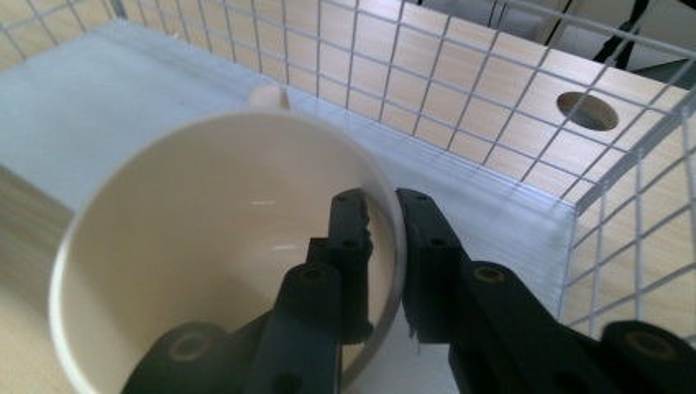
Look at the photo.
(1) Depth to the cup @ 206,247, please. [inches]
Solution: 6.6
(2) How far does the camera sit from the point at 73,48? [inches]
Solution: 11.1
